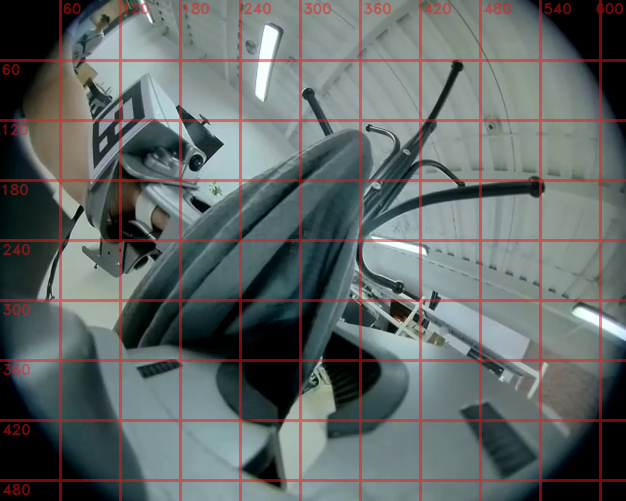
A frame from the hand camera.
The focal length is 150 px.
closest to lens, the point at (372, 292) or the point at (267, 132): The point at (267, 132)
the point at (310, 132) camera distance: 7ft
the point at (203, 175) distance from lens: 7ft
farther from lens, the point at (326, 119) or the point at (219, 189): The point at (219, 189)
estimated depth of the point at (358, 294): 9ft
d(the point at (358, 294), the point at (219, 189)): 9ft
